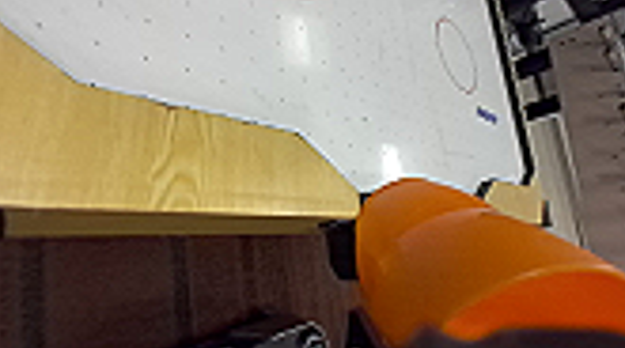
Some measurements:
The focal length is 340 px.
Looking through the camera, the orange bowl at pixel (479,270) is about 132 millimeters away.
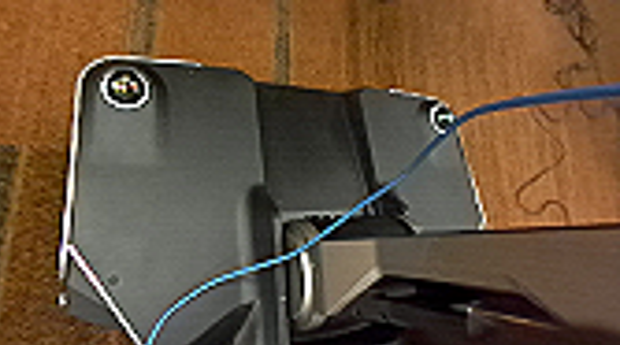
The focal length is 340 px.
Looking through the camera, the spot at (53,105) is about 633 millimeters away.
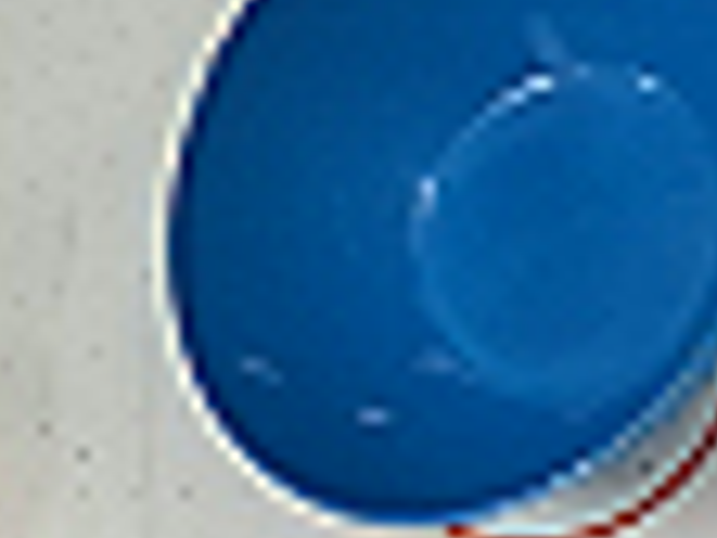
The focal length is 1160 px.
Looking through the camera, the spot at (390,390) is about 306 millimeters away.
